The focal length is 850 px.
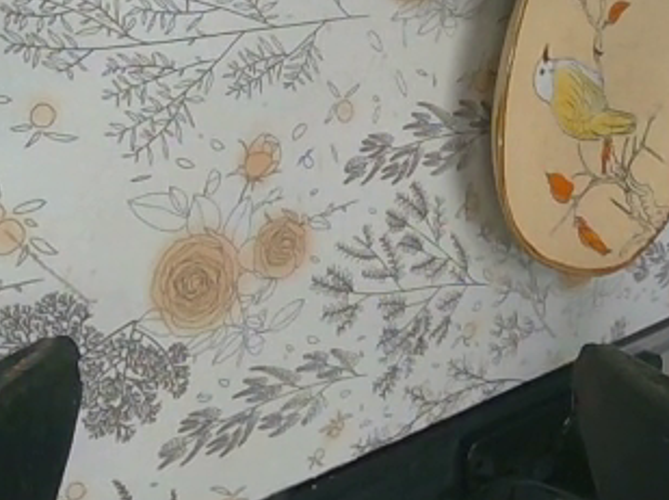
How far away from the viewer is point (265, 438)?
0.372 metres

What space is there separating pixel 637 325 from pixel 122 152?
39.1cm

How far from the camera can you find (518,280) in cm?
46.8

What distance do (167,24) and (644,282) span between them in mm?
381

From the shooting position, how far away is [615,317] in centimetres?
54.5

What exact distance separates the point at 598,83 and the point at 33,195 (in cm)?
30.9

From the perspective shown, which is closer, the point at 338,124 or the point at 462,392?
the point at 338,124

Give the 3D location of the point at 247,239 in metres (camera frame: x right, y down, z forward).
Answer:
(-0.035, -0.004, 0.345)

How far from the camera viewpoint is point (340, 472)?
40.9cm

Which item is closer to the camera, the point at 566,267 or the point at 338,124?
the point at 338,124

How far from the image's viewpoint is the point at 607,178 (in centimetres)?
48.7

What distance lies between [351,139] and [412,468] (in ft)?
0.591

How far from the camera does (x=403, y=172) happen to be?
39.5 cm

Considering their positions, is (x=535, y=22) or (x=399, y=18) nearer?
(x=399, y=18)

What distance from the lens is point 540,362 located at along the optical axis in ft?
1.636

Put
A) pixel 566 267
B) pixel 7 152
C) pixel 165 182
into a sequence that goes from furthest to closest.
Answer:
pixel 566 267, pixel 165 182, pixel 7 152

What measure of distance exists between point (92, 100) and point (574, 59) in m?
0.263

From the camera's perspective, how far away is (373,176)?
0.383 meters

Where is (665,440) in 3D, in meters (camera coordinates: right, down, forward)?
(0.043, 0.025, 0.110)

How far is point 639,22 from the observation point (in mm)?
474

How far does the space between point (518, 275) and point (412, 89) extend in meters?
0.135

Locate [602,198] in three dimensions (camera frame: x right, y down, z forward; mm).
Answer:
(154, -30, 488)

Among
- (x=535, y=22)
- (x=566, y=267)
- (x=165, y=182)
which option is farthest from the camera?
(x=566, y=267)
